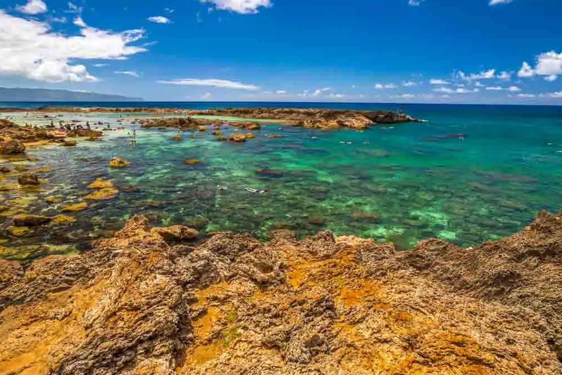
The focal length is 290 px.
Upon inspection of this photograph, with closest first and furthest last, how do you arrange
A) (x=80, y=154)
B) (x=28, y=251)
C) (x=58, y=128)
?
1. (x=28, y=251)
2. (x=80, y=154)
3. (x=58, y=128)

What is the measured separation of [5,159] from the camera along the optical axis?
38.4 m

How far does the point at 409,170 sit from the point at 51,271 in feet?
131

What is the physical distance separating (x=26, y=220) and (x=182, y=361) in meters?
19.4

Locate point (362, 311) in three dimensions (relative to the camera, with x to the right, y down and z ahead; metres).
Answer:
(1.97, 3.01, 7.29)

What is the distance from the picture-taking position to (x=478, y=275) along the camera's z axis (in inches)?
347

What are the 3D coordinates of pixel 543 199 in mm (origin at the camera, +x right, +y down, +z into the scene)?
(25004, 1126, 28190)

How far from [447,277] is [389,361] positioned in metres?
4.89

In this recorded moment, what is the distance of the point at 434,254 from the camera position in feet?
35.9

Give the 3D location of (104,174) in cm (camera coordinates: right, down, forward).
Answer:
(-2003, -151, 3311)

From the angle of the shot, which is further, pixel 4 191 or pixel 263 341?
pixel 4 191

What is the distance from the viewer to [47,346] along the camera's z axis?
22.1ft

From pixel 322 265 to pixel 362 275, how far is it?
4.17 ft

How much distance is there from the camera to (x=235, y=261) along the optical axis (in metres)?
9.84

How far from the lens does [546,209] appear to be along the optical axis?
25.2 meters

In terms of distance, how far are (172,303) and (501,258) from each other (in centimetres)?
957

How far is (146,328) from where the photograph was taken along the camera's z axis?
612 centimetres

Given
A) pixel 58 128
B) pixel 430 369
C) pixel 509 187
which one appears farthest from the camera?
pixel 58 128

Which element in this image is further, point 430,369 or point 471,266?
point 471,266

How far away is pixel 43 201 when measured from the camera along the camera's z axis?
78.2 ft

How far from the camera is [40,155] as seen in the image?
4277 centimetres

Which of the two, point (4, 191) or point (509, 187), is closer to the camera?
point (4, 191)

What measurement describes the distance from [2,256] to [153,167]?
22.6 meters
